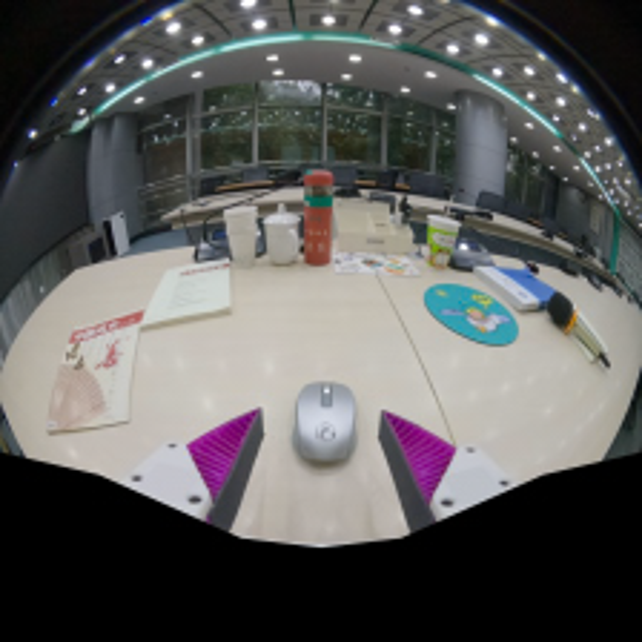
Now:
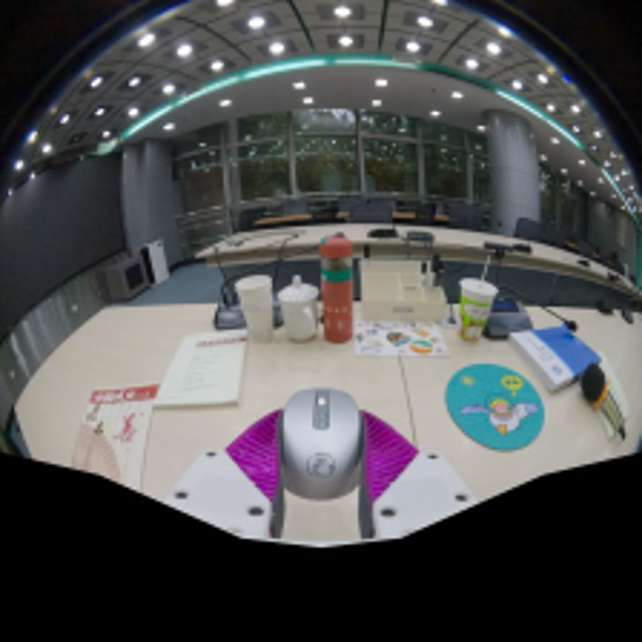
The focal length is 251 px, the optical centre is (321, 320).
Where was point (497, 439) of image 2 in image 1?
[480, 336]
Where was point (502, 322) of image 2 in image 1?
[467, 258]
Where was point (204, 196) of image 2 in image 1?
[164, 168]
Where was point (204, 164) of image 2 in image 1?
[166, 137]
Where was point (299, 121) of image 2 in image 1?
[265, 93]
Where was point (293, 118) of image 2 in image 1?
[260, 90]
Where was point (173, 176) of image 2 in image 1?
[137, 149]
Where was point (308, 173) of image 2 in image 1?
[267, 144]
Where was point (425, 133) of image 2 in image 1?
[392, 108]
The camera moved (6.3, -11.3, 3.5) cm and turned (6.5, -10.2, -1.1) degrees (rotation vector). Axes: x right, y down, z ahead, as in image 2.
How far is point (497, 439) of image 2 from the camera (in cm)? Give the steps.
In image 1: (480, 336)
Lens distortion: too large to triangulate
Estimated depth ≈ 27.8 cm
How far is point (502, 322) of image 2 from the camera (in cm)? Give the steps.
In image 1: (467, 258)
Lens distortion: too large to triangulate
Estimated depth ≈ 52.7 cm
